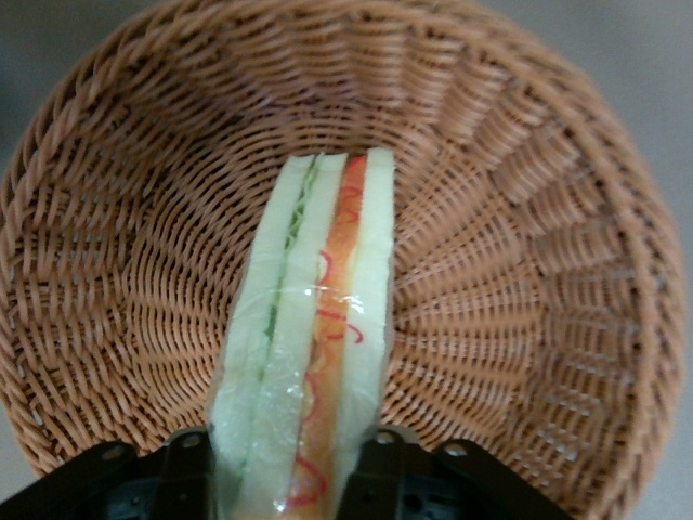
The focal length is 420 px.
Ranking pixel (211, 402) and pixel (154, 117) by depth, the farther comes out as pixel (154, 117).
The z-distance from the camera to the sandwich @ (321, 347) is 134 mm.
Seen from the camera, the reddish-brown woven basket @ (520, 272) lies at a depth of 202 mm.
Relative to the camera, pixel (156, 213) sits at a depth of 212 mm.
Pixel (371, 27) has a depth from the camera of 159 mm.
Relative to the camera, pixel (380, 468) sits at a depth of 103 mm.
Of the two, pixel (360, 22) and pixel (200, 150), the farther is pixel (200, 150).
